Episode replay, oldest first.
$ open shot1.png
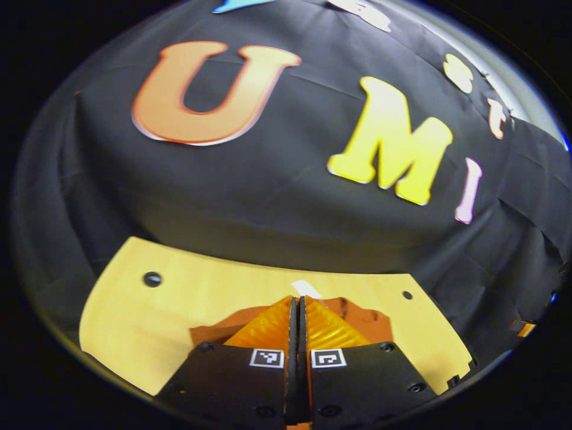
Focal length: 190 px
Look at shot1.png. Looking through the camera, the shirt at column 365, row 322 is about 402 millimeters away.
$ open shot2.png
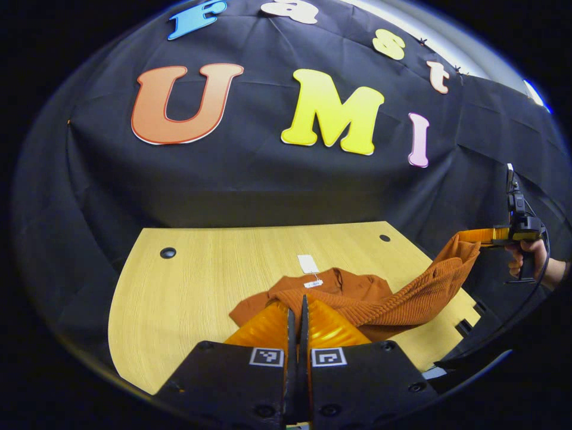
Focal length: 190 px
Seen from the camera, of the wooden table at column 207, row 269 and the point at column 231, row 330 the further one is the wooden table at column 207, row 269.
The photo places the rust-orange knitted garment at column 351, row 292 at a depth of 413 millimeters.
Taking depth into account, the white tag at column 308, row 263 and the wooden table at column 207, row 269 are 281 millimeters apart.
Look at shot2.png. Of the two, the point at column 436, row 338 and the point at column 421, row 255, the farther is the point at column 421, row 255.
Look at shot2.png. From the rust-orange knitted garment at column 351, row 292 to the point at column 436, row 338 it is 287 millimeters.
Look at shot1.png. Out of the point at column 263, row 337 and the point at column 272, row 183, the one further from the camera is the point at column 272, row 183.
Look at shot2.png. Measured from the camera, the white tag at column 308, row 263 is 532 millimeters away.
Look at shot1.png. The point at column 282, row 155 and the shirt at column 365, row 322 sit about 508 millimeters from each other.
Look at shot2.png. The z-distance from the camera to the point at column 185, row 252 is 511 millimeters.
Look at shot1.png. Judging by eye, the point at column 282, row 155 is 351 millimeters from the camera.
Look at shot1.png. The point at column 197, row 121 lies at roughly 293 millimeters from the camera.
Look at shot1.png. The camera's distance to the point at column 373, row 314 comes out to 435 millimeters.
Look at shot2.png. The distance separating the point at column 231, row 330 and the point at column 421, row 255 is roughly 743 millimeters.
